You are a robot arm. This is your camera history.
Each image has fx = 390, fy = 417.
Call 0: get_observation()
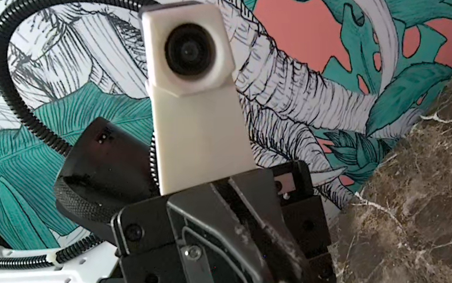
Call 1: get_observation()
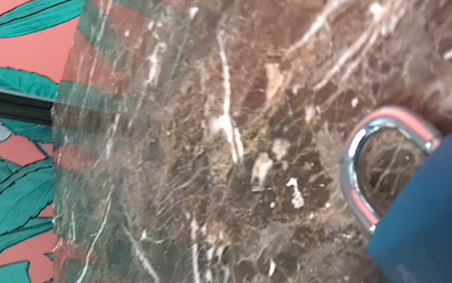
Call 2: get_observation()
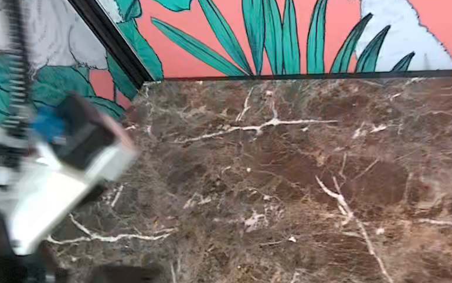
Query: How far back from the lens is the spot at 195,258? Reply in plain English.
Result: 495 mm from the camera.
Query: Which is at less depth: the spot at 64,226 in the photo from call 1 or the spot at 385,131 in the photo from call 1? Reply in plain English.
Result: Should be the spot at 385,131 in the photo from call 1.
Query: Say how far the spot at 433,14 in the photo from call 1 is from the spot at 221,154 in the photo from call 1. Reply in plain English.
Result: Somewhere around 119 mm.
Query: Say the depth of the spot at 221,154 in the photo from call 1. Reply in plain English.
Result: Maybe 203 mm.
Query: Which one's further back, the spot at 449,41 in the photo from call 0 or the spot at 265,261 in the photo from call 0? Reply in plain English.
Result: It would be the spot at 449,41 in the photo from call 0.
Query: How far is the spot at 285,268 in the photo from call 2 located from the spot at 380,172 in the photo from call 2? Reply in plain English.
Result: Estimated: 153 mm.
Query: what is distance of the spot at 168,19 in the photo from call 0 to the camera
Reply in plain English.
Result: 175 mm, roughly.
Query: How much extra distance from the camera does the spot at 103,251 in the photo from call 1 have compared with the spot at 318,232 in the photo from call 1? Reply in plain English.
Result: by 236 mm
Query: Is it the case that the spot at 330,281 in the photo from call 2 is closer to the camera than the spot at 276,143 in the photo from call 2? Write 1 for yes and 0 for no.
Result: 1
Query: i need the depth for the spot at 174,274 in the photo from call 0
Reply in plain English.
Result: The spot at 174,274 in the photo from call 0 sits about 192 mm away.
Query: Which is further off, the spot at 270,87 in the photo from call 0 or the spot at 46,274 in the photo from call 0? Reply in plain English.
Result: The spot at 270,87 in the photo from call 0 sits farther back.
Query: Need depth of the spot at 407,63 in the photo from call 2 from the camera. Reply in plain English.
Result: 552 mm, roughly.
